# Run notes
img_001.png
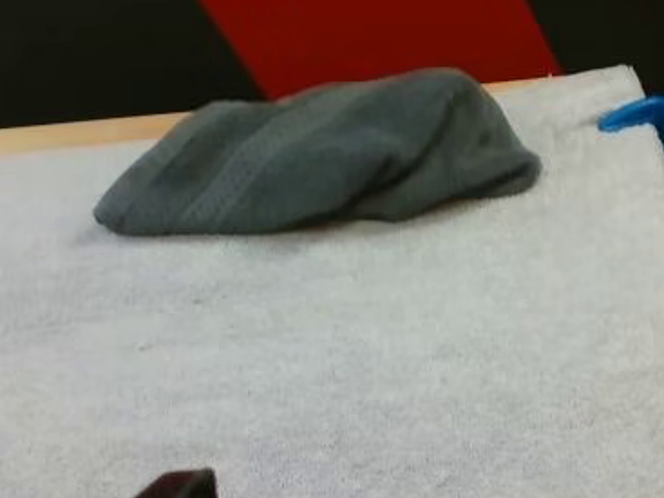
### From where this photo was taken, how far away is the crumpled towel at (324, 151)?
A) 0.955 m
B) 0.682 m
B) 0.682 m

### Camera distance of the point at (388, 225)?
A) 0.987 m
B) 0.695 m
B) 0.695 m

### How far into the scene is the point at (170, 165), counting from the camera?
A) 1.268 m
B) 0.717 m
B) 0.717 m

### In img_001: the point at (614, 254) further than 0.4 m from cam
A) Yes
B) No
A) Yes

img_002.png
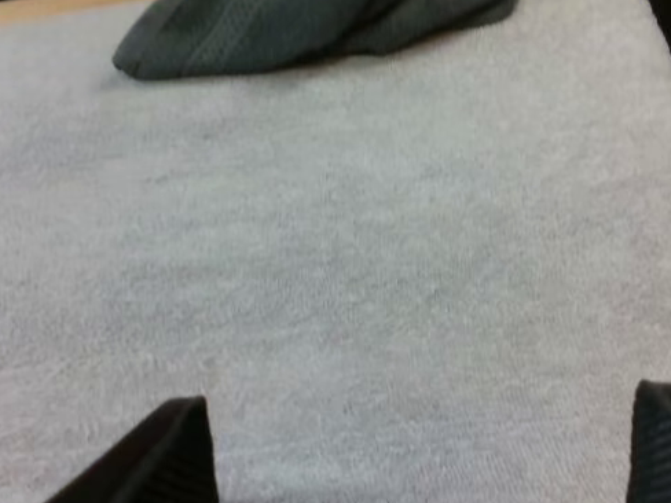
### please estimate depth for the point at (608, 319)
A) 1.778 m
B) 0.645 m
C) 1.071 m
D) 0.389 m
D) 0.389 m

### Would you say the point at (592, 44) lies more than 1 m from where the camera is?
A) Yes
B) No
B) No

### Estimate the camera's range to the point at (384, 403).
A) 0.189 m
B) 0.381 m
B) 0.381 m

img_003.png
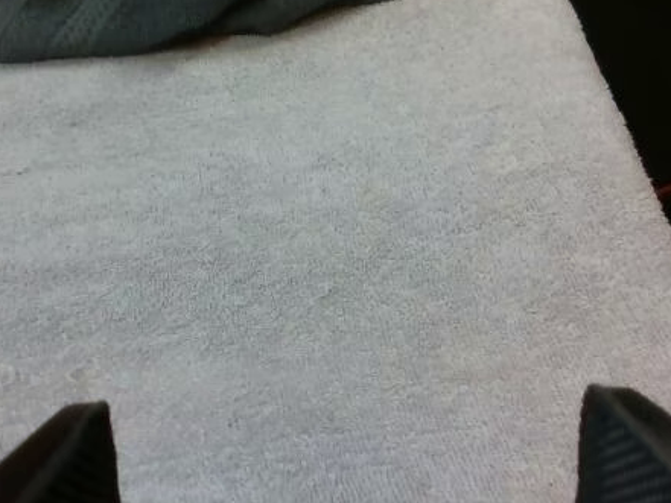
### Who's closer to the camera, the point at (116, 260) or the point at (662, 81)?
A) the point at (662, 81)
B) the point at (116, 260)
B) the point at (116, 260)

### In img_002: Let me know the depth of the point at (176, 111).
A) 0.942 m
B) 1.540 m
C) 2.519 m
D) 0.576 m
D) 0.576 m

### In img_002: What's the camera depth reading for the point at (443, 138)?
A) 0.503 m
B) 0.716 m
A) 0.503 m

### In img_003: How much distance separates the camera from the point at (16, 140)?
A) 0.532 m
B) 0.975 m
A) 0.532 m

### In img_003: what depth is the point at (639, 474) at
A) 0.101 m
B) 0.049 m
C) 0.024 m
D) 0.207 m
A) 0.101 m

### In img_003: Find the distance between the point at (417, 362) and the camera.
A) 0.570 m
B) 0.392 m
B) 0.392 m

